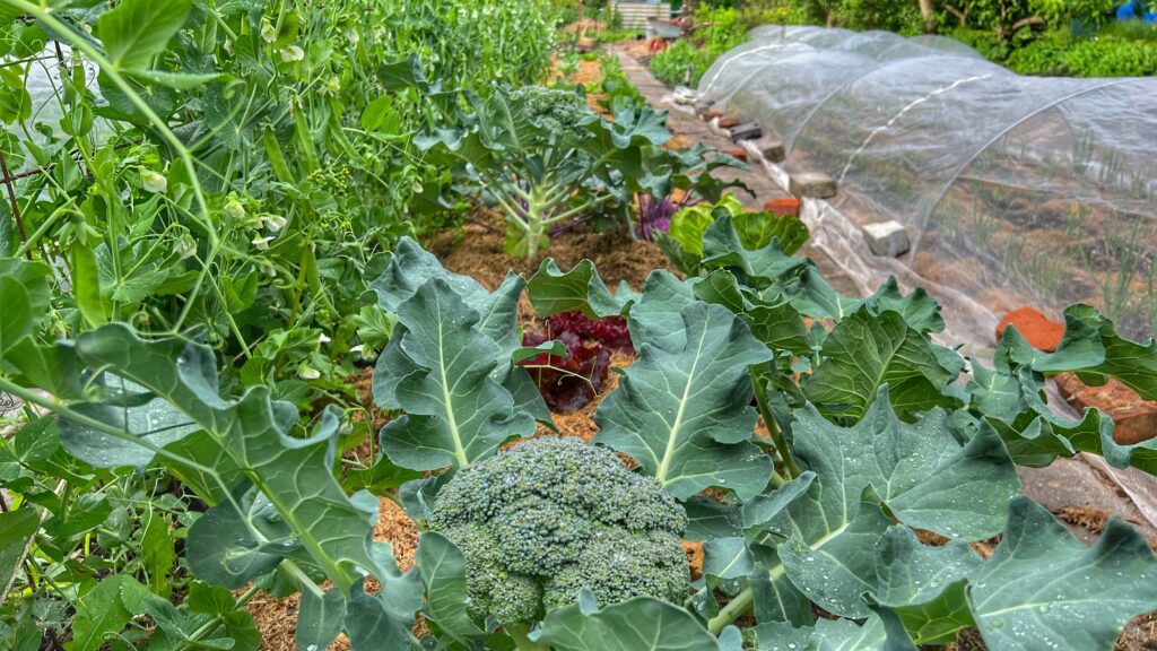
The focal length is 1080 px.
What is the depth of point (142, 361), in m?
0.583
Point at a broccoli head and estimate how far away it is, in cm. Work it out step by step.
Pixel: (562, 530)
Edges: (429, 519), (679, 543)
Size in pixels = √((679 - 429)² + (543 - 519)²) = 251 px
True size ≈ 17.7 cm
Depth = focal length · true size / size in pixels = 1080 · 17.7 / 251 = 76.2 cm
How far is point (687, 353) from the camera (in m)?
0.887
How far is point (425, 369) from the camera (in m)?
0.843
